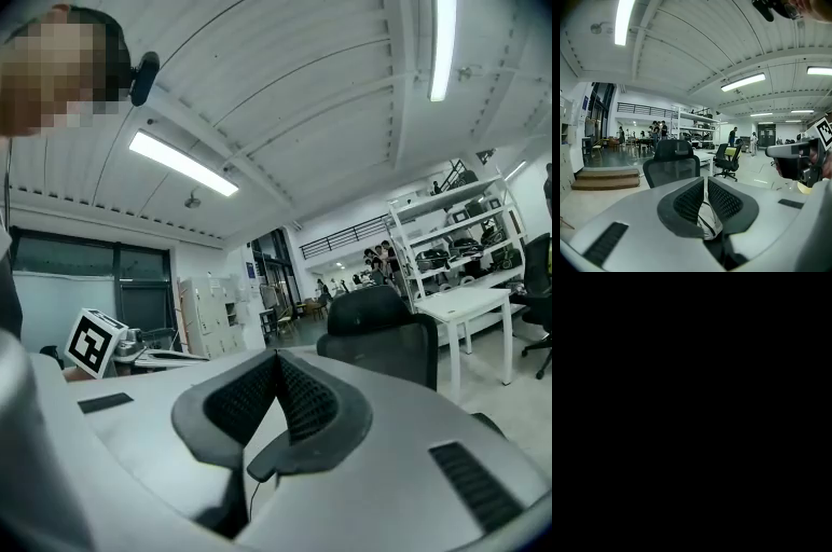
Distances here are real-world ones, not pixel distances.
| Euclidean the spot at (762, 121)–the spot at (754, 85) | 4.06 m. |
| farthest of the spot at (634, 169) and the spot at (752, 69) | The spot at (634, 169). |
| the spot at (762, 138) or the spot at (754, 85) farther away | The spot at (762, 138). |
| dist the spot at (752, 69) to the spot at (634, 169) | 4.17 m. |
| distance camera to the spot at (636, 173) | 1.76 m. |
| the spot at (762, 121) depth (from camera) | 4.73 m. |
